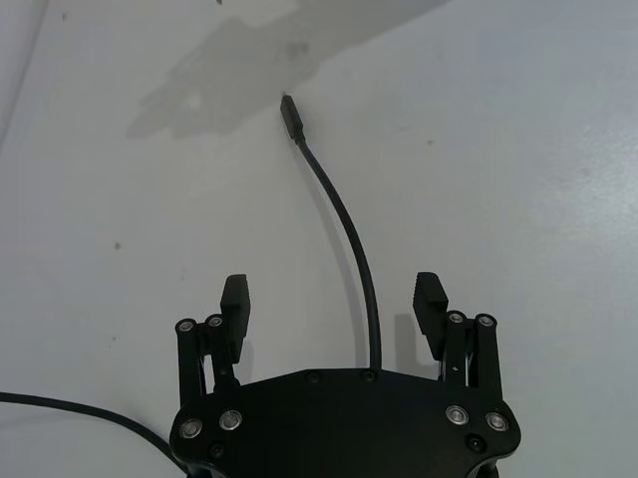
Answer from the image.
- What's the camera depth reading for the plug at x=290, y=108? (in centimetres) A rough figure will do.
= 25
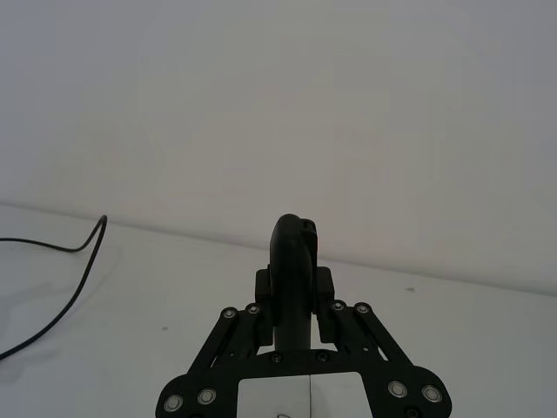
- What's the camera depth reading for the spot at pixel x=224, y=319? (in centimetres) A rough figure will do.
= 14
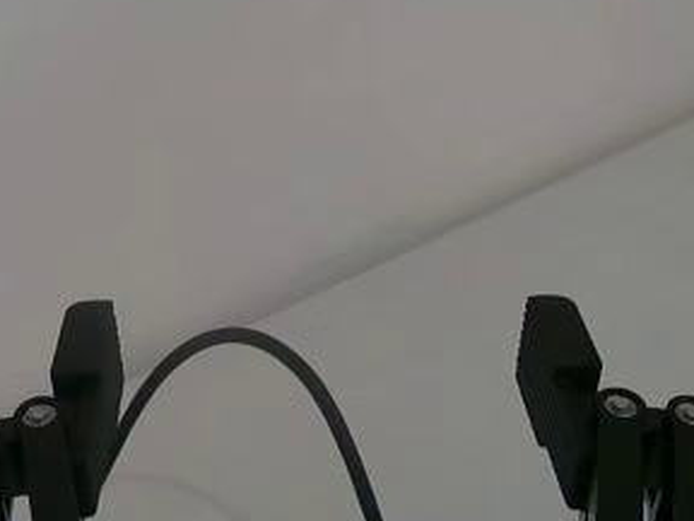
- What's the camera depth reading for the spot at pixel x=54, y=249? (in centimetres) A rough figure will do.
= 41
